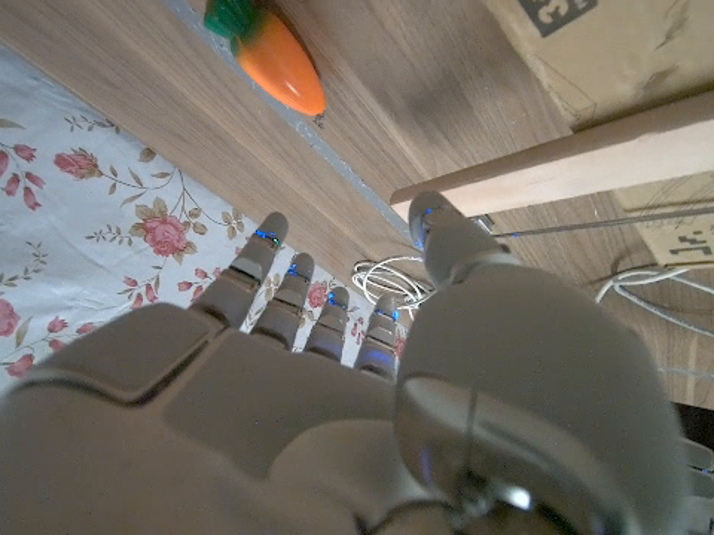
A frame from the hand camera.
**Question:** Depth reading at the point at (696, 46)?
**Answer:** About 11.7 cm.

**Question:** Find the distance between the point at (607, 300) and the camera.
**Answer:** About 41.5 cm.

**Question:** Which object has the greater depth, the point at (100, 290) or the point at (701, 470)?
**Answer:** The point at (100, 290).

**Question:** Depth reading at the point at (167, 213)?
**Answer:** About 46.9 cm.

